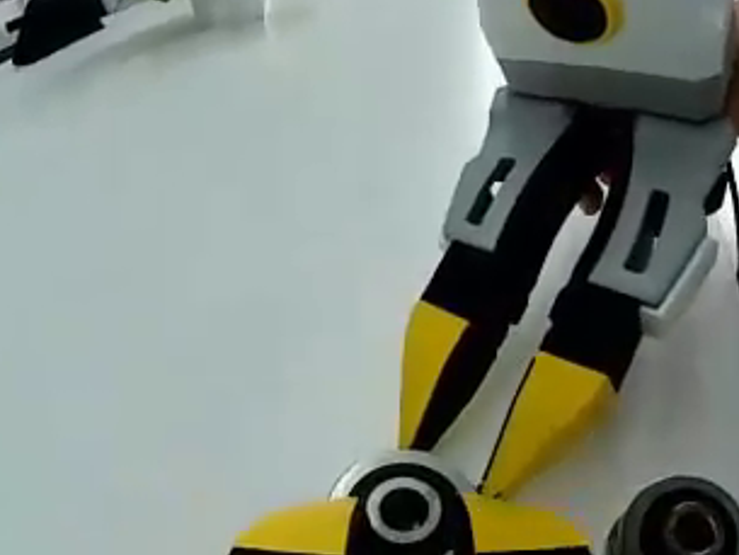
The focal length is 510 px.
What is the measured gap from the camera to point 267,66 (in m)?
0.50

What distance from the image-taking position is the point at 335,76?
0.45 metres

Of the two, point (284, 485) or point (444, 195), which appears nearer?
point (284, 485)

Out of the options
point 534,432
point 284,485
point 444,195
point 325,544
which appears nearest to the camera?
point 325,544

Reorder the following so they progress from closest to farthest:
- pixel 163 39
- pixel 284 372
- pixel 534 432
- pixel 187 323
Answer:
pixel 534 432
pixel 284 372
pixel 187 323
pixel 163 39

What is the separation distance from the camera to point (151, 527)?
0.467 feet

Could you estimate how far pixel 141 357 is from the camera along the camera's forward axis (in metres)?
0.20

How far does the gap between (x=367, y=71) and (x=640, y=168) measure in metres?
0.37

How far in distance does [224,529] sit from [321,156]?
24.0 cm

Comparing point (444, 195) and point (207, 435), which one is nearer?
point (207, 435)

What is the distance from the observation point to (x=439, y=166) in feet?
1.00

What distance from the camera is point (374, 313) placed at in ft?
0.69

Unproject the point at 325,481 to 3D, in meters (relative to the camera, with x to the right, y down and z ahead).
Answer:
(-0.015, 0.064, 0.154)

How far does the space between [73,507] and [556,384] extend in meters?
0.16

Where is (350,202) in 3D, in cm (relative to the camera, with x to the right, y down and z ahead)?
(-1.1, -4.1, 27.9)

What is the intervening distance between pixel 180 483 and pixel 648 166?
18.0cm

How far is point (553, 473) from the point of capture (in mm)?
149

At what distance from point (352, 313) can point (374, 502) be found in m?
0.10

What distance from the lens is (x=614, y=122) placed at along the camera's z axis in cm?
15.0

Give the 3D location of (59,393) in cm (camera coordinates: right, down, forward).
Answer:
(-13.3, 4.9, 18.5)

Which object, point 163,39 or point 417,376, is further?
point 163,39

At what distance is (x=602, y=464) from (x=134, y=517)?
0.16m

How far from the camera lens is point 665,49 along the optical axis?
0.364 ft
